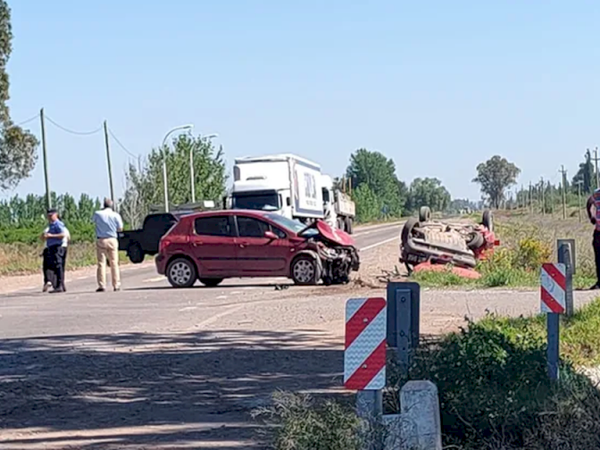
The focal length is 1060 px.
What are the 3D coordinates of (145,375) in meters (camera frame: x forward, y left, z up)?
(10.16, 1.48, -1.45)

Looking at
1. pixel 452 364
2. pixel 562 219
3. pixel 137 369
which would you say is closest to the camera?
pixel 452 364

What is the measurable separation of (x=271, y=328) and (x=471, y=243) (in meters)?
11.7

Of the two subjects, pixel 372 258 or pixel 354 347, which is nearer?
pixel 354 347

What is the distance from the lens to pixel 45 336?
44.5 feet

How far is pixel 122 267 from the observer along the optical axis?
3712cm

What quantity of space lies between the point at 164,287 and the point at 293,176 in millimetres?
15427

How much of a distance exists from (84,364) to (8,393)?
1626 millimetres

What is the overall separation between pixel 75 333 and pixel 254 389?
17.0ft

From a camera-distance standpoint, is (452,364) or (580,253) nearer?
(452,364)

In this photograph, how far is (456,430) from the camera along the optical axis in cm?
711

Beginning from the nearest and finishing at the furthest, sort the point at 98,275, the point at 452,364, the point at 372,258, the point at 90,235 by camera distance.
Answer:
the point at 452,364
the point at 98,275
the point at 372,258
the point at 90,235

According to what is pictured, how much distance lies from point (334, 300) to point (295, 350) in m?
5.70

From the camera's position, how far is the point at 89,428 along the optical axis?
7.87m

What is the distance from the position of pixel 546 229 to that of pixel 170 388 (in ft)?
117

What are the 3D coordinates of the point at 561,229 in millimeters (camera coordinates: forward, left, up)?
(43818, -10723, -165)

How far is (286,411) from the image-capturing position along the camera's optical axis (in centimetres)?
643

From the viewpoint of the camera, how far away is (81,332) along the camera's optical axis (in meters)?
13.9

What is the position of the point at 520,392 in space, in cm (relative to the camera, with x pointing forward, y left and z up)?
(764, -158, -120)

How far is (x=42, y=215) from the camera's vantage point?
75911 millimetres

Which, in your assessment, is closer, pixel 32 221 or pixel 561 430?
pixel 561 430

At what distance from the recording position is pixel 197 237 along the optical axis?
834 inches

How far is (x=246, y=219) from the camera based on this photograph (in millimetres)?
20935
